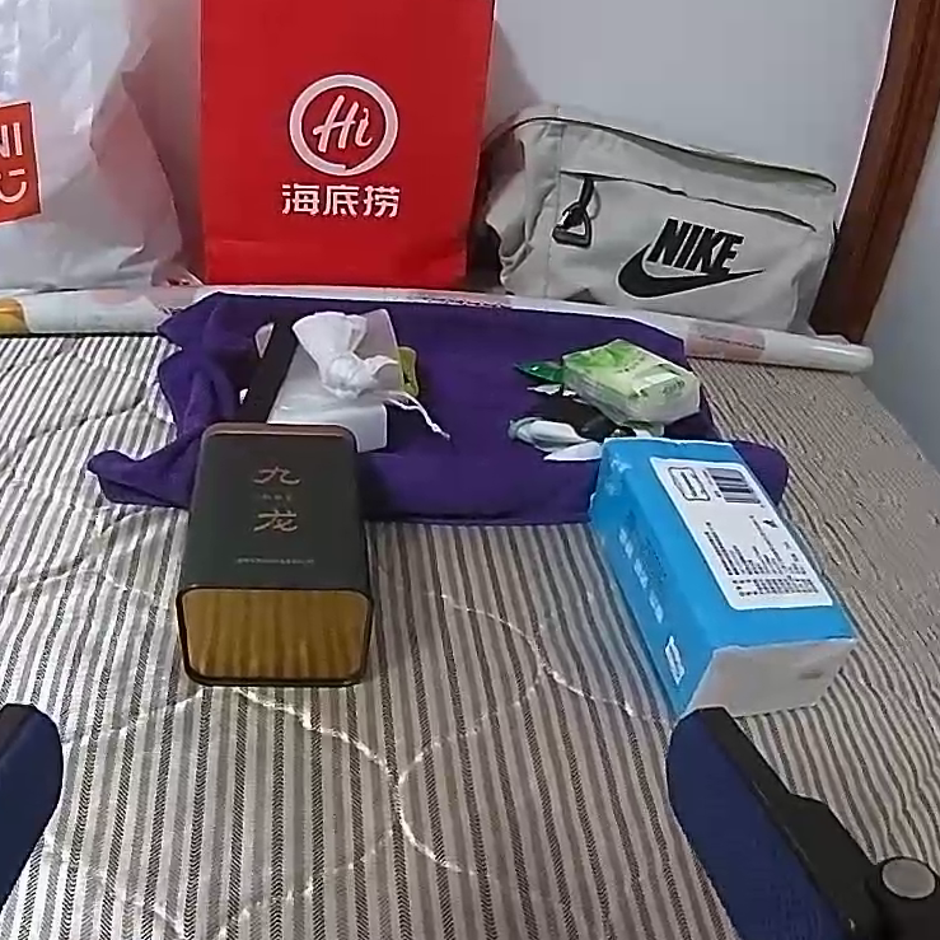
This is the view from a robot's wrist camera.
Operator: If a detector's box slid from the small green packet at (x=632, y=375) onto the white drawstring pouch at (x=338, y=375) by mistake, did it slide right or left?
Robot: Left.
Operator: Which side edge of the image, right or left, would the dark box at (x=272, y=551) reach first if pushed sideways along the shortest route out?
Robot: Left.
